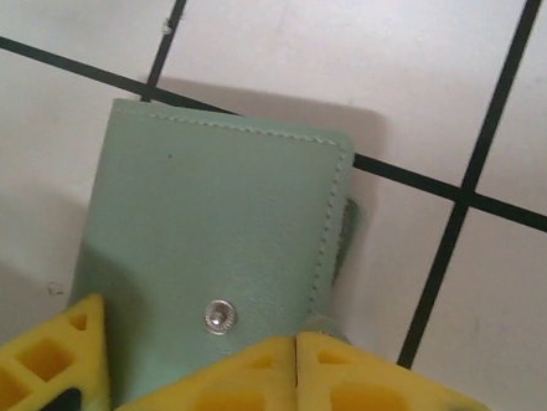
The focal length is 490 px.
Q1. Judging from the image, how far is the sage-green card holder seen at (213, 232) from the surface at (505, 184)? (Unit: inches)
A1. Approximately 2.9in.

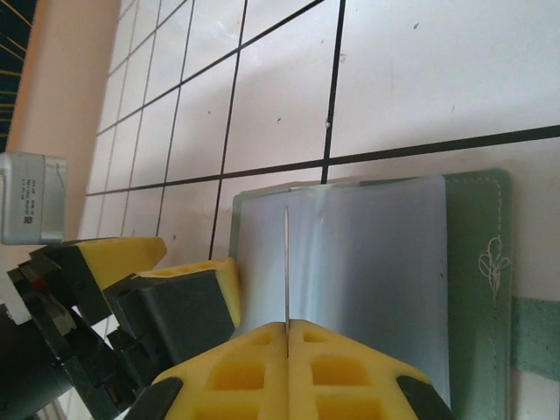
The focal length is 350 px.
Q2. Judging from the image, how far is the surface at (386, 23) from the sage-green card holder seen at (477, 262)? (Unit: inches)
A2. Approximately 4.6in.

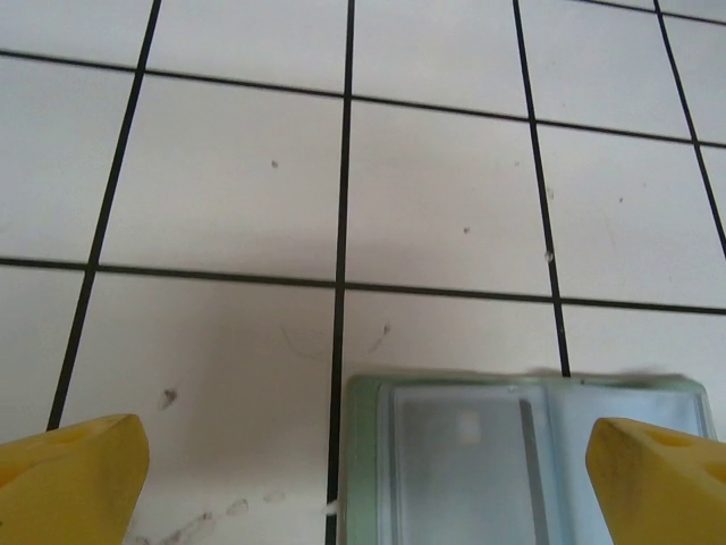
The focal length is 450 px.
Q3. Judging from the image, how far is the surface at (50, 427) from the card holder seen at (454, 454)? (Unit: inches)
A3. Approximately 5.8in.

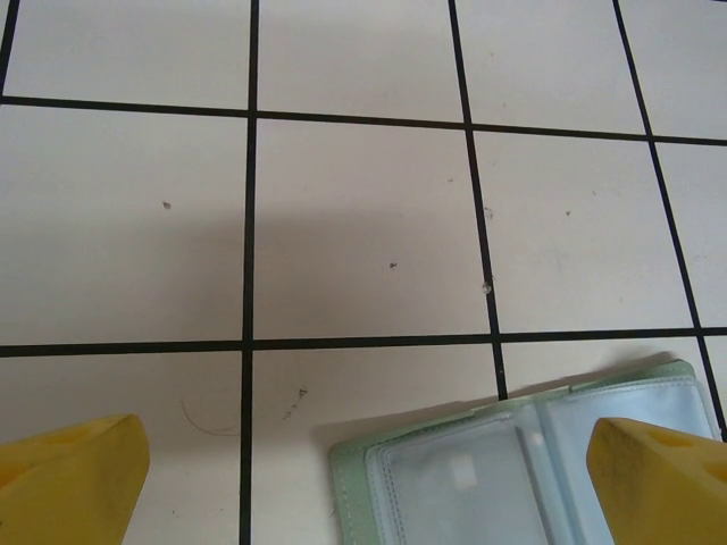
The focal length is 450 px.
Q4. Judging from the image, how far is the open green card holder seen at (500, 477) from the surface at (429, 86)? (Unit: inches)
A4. Approximately 6.8in.

